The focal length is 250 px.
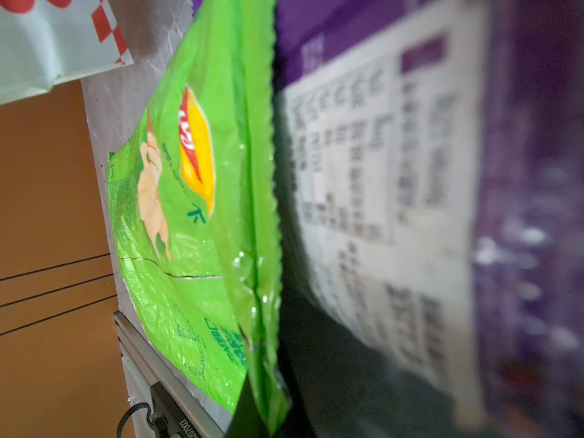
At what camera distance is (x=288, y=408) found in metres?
0.063

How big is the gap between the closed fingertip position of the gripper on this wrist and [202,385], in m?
0.079

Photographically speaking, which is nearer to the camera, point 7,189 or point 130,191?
point 130,191

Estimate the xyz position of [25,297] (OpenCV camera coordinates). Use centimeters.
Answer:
(-40.4, 11.2, 33.9)

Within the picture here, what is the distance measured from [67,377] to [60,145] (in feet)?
1.169

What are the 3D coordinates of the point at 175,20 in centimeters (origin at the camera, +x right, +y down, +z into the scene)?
(-6.9, -10.9, 13.6)

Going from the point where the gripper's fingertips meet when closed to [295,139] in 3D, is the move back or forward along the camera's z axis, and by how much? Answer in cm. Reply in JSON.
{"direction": "back", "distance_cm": 4.5}

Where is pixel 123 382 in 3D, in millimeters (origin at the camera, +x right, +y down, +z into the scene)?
(-317, 288, 442)

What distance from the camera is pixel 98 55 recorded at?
0.120 metres

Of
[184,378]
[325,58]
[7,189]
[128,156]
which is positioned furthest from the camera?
[7,189]

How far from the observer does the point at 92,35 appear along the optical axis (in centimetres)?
11.6

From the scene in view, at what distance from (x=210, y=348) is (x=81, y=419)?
0.493 m

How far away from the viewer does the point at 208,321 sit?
0.376 ft

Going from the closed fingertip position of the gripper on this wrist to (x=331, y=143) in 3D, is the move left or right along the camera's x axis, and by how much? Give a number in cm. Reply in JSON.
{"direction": "right", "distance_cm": 1.7}

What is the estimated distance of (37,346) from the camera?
35.1cm

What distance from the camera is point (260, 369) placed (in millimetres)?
66

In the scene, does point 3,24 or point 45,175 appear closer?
point 3,24

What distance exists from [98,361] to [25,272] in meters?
0.188

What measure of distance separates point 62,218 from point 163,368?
0.954ft

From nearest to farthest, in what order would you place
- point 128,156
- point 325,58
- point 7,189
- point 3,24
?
point 325,58, point 3,24, point 128,156, point 7,189

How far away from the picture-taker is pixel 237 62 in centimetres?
5.1

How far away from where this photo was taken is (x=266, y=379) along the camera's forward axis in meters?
0.067

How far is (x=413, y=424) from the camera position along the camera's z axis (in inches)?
3.21

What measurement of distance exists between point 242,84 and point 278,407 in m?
0.074

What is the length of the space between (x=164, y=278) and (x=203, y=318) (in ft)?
0.106

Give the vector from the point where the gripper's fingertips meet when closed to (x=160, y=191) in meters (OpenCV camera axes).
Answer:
(-0.051, -0.060, 0.012)

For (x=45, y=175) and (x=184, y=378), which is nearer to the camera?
(x=184, y=378)
